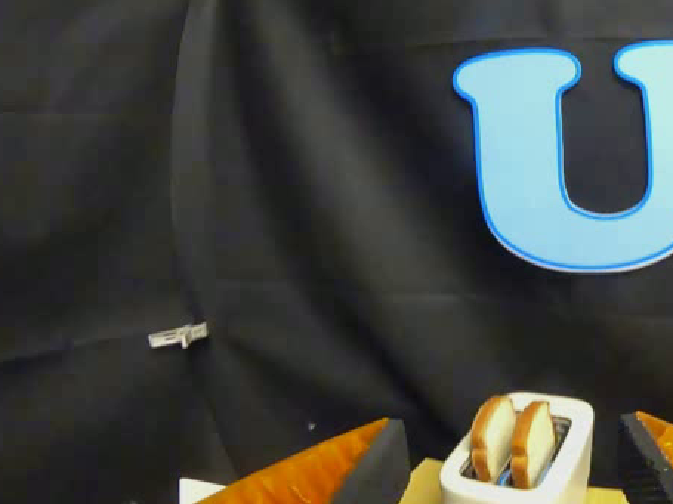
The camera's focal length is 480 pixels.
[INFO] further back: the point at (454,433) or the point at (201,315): the point at (201,315)
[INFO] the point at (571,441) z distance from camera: 40.1cm
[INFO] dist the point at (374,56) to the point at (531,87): 23.2cm
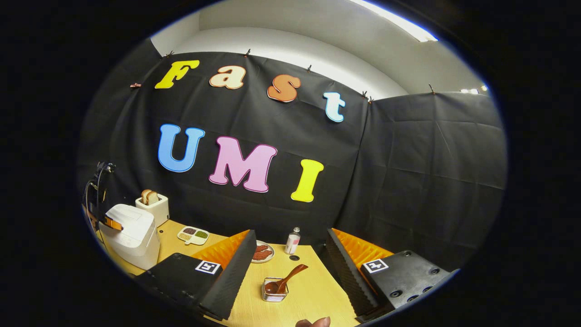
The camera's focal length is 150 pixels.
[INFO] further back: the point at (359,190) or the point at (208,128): the point at (359,190)
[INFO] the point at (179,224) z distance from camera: 58.9cm
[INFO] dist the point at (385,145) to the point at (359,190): 41.7cm
